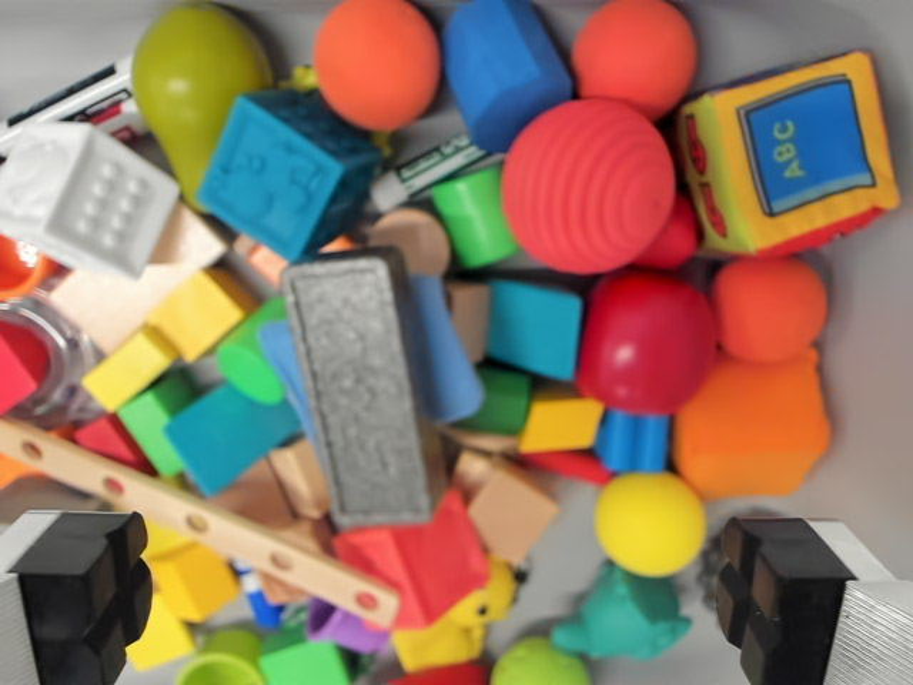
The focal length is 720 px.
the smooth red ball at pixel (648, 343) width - 6.9 cm.
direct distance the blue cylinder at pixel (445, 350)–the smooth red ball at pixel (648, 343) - 10.3 cm.
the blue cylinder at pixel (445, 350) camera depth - 33.9 cm.
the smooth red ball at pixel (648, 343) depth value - 36.1 cm.
